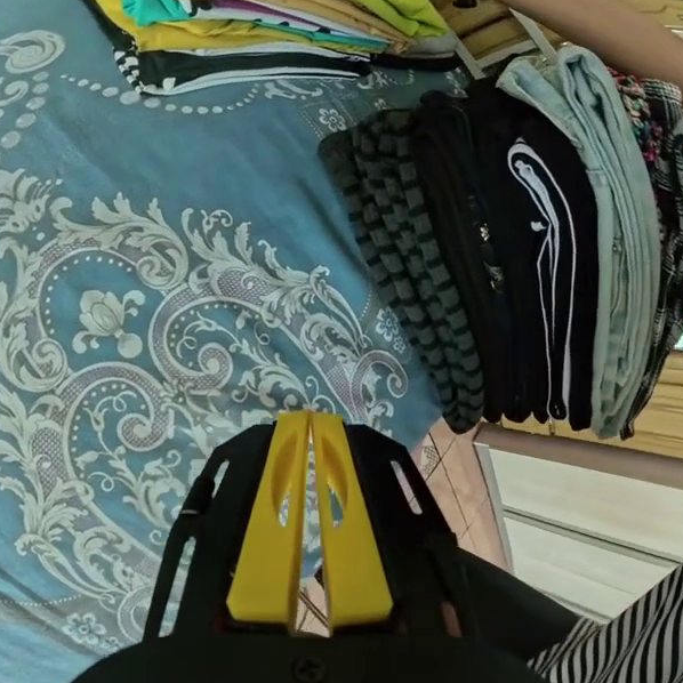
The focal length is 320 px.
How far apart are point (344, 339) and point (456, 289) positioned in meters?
0.185

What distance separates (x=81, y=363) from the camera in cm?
27.7

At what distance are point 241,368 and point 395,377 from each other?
0.264m

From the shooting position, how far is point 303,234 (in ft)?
1.467

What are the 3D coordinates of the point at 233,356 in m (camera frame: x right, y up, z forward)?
(-0.132, -0.016, 0.384)

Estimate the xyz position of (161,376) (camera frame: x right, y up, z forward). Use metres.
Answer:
(-0.205, -0.031, 0.332)

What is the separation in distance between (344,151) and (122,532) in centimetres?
60.8

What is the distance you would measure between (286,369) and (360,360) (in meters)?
0.128

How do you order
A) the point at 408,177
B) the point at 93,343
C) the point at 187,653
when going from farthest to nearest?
1. the point at 408,177
2. the point at 93,343
3. the point at 187,653

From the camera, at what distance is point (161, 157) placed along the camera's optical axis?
32.0 centimetres

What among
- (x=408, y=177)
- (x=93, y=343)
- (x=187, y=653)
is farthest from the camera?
(x=408, y=177)

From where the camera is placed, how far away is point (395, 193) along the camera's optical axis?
44.0cm

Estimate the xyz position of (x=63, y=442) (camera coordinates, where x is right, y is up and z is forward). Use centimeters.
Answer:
(-30.9, -9.2, 25.9)

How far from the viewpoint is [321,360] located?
0.460 meters

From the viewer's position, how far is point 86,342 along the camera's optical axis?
28.0 cm

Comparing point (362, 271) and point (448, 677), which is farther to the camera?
point (362, 271)

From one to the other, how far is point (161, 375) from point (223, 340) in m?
0.085

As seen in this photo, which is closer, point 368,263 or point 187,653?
point 187,653

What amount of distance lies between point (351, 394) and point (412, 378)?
0.136 meters

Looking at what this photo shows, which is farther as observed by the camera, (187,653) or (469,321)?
(469,321)

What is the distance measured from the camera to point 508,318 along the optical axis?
45.0cm

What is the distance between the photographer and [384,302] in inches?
20.83

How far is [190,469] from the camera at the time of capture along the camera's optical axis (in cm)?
35.1
